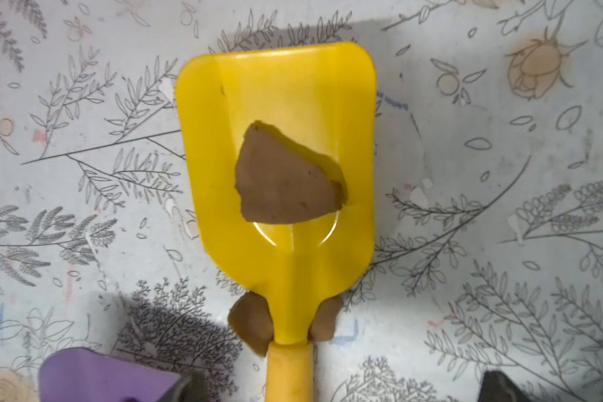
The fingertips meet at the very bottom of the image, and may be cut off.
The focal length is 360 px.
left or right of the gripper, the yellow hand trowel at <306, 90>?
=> Left.
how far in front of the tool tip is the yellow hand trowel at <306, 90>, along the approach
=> 2.5 in more.
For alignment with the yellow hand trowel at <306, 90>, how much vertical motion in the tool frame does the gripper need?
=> 2.4 in up.
